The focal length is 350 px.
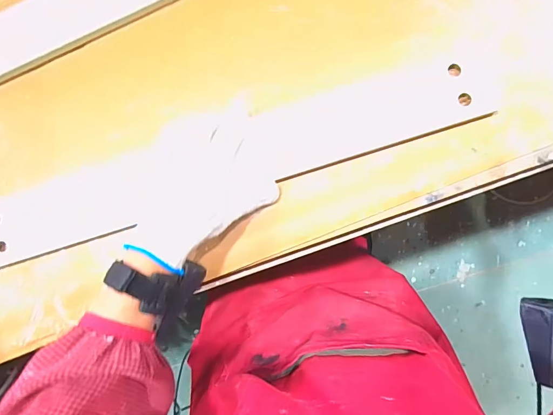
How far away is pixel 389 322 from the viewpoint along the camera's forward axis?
15.70 inches

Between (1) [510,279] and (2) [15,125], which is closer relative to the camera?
(2) [15,125]

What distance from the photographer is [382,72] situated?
36.8 cm

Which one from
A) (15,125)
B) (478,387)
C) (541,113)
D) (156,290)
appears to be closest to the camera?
(156,290)

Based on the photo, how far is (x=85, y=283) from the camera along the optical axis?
0.388m

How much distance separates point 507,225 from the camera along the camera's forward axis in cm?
106.5

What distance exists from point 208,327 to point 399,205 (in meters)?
0.312

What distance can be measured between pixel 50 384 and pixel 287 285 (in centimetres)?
31.8

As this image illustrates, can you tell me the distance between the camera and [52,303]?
388 mm

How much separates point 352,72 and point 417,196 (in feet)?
0.486

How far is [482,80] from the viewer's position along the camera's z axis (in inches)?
13.83

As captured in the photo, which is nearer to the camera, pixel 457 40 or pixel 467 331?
pixel 457 40

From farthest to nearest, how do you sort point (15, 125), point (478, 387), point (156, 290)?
1. point (478, 387)
2. point (15, 125)
3. point (156, 290)

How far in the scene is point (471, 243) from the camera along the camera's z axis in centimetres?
109.0

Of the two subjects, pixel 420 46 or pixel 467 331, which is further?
pixel 467 331

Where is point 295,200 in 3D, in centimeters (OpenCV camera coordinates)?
(2.0, -0.8, 36.8)

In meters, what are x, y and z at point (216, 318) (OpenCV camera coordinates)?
(-0.083, 0.155, 0.490)

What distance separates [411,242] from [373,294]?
68.8cm

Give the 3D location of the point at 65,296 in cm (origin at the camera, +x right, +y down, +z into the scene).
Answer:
(-23.1, 9.8, 38.7)

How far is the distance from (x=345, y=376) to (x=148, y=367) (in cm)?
15.5

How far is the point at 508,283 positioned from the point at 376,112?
964 millimetres

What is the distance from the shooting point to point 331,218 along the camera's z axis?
36.8cm

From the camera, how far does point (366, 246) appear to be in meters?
1.083
